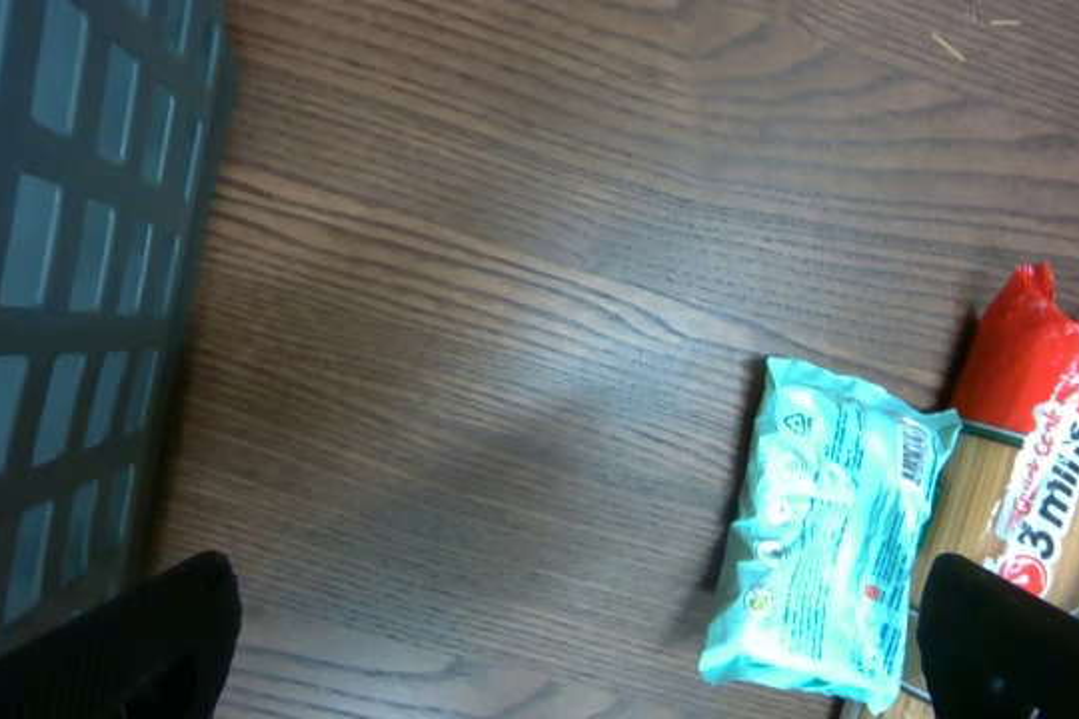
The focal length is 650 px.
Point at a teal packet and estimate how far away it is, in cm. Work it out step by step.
Position in the image: (850, 452)
Edges: (738, 518), (914, 557)
Size in pixels = √((914 - 738)² + (557 - 518)²) = 180 px
True size ≈ 6.8 cm
Depth = focal length · true size / size in pixels = 650 · 6.8 / 180 = 24.6 cm
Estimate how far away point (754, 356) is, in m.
0.272
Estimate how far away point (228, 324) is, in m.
0.252
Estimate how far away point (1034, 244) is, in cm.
28.4
